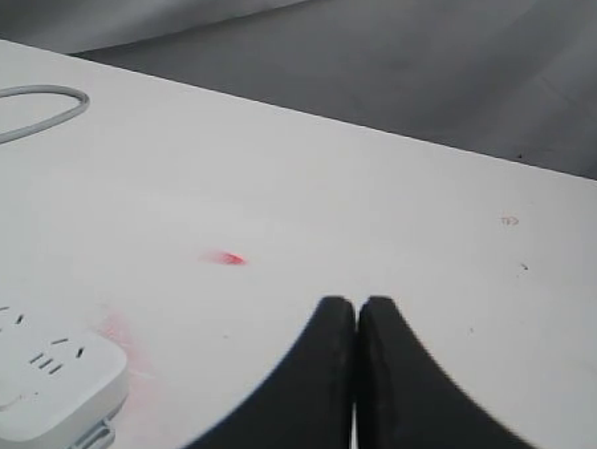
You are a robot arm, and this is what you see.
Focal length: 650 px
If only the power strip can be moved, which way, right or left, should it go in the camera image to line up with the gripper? right
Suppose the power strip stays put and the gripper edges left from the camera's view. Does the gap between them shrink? yes
